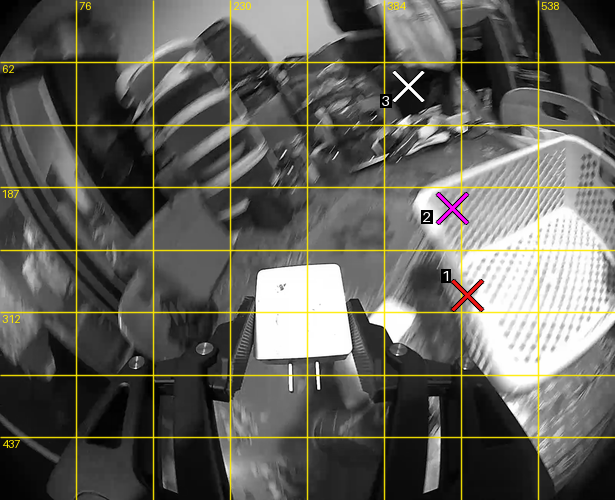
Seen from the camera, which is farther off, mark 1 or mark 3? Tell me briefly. The farther one is mark 3.
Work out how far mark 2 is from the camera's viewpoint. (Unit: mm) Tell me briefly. 234 mm or so.
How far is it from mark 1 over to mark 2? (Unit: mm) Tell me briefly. Around 152 mm.
